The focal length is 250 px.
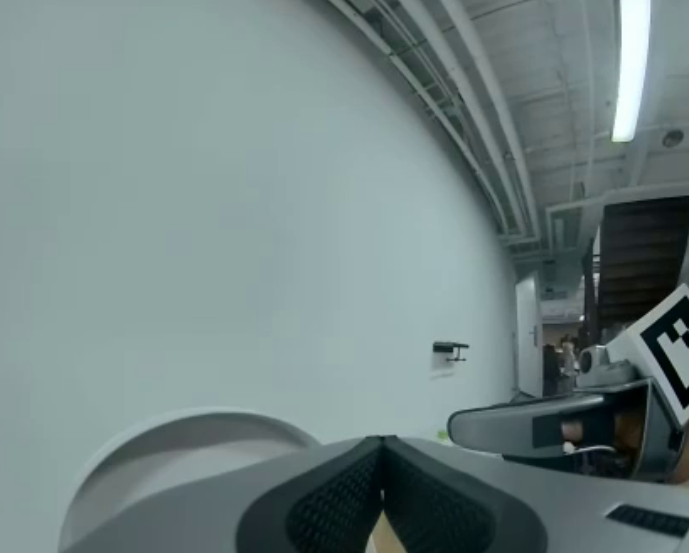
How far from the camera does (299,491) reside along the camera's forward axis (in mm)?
58

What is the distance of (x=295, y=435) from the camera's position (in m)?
0.255

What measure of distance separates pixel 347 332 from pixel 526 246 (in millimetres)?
3900

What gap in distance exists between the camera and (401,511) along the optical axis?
0.236 ft

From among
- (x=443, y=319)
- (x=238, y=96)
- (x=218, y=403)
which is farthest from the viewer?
(x=443, y=319)

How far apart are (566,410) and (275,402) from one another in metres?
0.560

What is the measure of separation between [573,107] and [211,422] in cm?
269.5

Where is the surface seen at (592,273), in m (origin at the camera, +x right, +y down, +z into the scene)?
(3.895, -0.175, 2.987)

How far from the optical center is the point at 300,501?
5.5cm

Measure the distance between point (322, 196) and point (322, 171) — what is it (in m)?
0.088

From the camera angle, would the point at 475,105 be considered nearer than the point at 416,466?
No

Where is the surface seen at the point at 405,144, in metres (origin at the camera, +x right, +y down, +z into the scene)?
(0.298, -0.694, 1.248)

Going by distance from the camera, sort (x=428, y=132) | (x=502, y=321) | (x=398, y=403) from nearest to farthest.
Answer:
(x=398, y=403), (x=428, y=132), (x=502, y=321)

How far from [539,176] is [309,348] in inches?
115.67

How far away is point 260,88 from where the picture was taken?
2.114 feet

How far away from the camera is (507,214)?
8.563 feet

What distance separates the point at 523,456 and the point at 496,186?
270.3 centimetres

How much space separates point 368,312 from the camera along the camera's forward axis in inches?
32.52

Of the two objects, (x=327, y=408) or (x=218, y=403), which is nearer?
(x=218, y=403)

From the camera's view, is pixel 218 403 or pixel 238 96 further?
pixel 238 96

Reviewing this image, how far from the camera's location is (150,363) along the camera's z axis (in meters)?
0.381

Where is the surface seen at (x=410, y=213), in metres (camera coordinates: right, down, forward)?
(0.300, -0.300, 1.160)

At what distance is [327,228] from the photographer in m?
0.757
